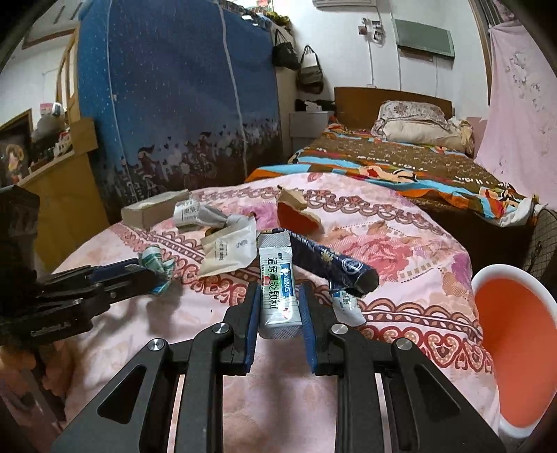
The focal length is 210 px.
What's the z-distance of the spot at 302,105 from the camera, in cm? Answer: 211.8 centimetres
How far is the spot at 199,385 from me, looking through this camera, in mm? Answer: 50 millimetres
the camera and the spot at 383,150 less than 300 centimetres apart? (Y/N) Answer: Y
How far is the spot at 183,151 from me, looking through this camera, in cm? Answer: 89.7 centimetres
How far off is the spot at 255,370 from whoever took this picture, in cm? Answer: 10.9 centimetres
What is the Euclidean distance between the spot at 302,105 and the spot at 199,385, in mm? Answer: 2573 millimetres
